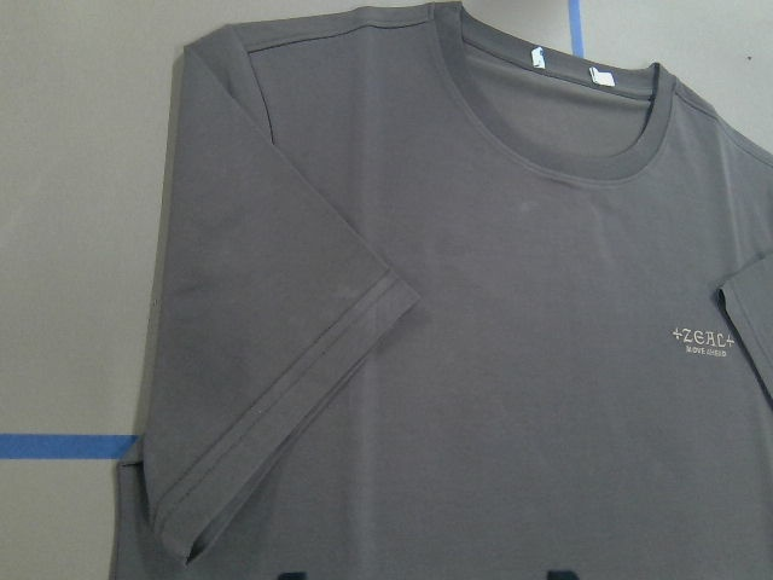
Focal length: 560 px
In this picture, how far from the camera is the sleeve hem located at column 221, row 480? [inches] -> Approximately 9.9 in.
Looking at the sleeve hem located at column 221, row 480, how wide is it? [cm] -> Approximately 2.6 cm.
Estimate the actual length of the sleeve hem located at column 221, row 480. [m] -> Approximately 0.169 m.
